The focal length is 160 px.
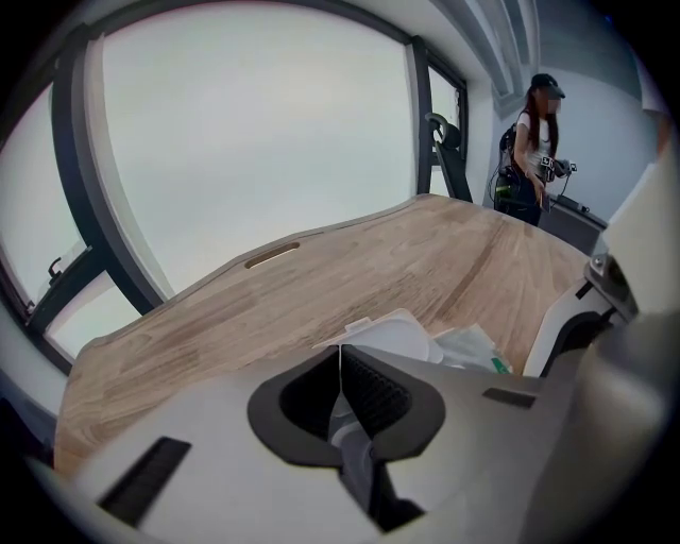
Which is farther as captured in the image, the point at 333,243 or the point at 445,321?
the point at 333,243

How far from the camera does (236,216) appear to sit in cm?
54.3

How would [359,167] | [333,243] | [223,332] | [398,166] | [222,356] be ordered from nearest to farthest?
[222,356]
[223,332]
[333,243]
[359,167]
[398,166]

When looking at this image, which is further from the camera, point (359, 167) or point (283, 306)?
point (359, 167)

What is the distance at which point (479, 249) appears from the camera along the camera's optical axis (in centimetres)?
25.7

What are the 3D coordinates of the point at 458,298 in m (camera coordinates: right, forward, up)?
(0.155, 0.179, -0.037)

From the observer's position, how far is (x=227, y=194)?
1.608 ft

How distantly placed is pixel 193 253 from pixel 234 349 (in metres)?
0.590

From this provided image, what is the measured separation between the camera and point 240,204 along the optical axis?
1.747ft

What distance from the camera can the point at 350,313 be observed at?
0.603 ft

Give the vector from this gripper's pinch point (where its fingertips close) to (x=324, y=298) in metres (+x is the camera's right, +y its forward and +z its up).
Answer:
(-0.028, 0.098, 0.016)

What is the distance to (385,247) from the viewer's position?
0.962 ft

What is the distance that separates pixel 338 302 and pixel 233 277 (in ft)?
0.689

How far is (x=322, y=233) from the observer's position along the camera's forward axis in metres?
0.374

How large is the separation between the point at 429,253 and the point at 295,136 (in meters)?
0.652

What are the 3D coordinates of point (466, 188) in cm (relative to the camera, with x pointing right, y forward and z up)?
(69.8, 68.7, 44.4)

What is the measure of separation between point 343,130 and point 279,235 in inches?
22.56

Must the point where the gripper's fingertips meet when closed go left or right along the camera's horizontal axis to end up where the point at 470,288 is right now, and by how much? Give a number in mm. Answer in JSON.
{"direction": "right", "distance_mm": 175}

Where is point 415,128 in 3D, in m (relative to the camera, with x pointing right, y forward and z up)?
(0.511, 0.803, 0.948)

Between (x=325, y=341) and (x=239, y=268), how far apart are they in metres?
0.240

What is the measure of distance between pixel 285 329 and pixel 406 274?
182mm

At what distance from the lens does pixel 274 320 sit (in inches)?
7.32

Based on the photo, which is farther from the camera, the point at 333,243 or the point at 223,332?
the point at 333,243

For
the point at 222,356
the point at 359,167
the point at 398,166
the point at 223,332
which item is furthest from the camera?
the point at 398,166

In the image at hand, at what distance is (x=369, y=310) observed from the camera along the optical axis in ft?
0.604

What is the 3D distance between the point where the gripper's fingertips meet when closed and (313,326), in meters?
0.075

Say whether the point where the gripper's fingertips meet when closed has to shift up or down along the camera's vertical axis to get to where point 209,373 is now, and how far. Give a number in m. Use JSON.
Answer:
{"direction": "down", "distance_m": 0.061}
